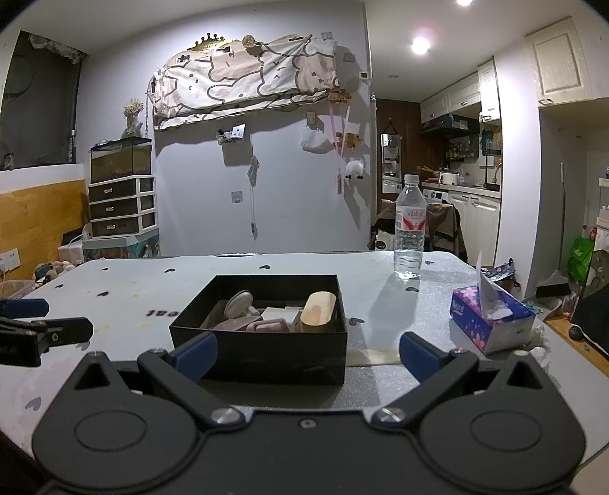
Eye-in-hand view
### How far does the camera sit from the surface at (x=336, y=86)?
1.105 m

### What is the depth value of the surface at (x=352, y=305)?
0.481 m

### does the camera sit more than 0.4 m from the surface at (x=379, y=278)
Yep

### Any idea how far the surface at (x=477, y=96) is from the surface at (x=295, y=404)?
2.575 m

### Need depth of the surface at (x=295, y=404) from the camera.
0.264 m

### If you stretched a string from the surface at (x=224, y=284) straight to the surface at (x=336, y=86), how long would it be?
1.101 m

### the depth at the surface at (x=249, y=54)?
1.084 m

